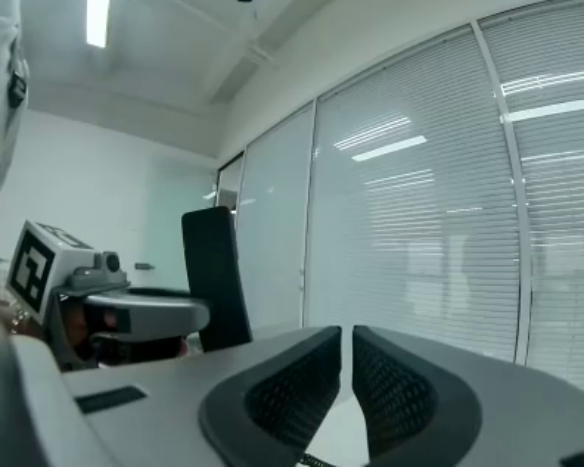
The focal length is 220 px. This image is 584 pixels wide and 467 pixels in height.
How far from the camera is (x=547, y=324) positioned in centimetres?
36.5

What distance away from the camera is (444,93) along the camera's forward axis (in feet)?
2.31

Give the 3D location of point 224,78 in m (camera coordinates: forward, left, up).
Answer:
(2.495, 0.932, 1.889)

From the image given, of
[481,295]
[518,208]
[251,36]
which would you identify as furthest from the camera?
[251,36]

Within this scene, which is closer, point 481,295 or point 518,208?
point 518,208

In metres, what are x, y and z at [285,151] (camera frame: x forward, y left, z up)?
(1.645, 0.066, 0.619)

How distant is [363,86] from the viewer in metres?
1.10

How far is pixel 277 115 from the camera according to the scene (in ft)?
5.88

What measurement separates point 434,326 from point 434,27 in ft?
4.70

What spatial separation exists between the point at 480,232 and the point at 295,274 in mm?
1036

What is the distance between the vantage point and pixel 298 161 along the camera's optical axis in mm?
1490

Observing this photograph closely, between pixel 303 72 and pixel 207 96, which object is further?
pixel 207 96

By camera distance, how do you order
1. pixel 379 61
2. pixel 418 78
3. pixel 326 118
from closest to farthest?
pixel 418 78, pixel 379 61, pixel 326 118

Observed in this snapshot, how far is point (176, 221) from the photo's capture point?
270.4cm

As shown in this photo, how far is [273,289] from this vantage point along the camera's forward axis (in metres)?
1.56

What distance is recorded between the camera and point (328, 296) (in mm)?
1150

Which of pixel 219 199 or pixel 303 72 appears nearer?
pixel 303 72

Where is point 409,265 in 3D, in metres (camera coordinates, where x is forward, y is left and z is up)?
(0.806, -0.464, -0.138)

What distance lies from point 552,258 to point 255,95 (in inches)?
110.57

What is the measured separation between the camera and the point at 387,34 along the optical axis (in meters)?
0.94

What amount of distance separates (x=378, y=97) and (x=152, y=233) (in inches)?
105.71

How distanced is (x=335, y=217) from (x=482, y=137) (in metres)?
0.79

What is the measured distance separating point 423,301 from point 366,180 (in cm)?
62.1
